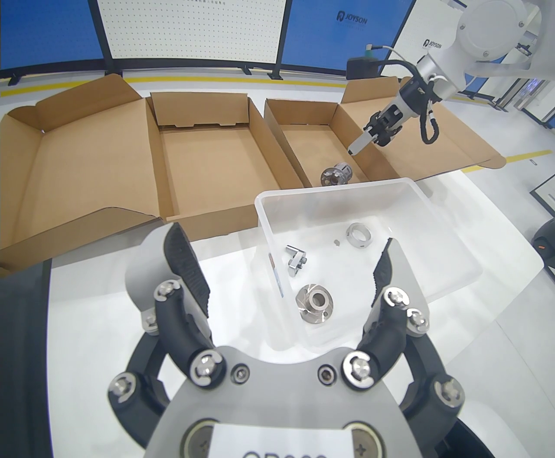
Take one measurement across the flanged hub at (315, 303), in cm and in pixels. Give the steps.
Actual size: about 5.7 cm
Endpoints: (308, 284), (322, 322)
Size in the image = sqrt((322 - 308)^2 + (322 - 284)^2) = 40 px
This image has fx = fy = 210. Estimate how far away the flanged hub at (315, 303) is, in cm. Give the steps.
Depth = focal length * actual size / size in the image = 210 * 5.7 / 40 = 29.9 cm
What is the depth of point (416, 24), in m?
1.784
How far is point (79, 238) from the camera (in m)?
0.239
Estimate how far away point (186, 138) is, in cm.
45.4
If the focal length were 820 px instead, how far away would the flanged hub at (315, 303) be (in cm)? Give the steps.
Depth = focal length * actual size / size in the image = 820 * 5.7 / 40 = 116.8 cm
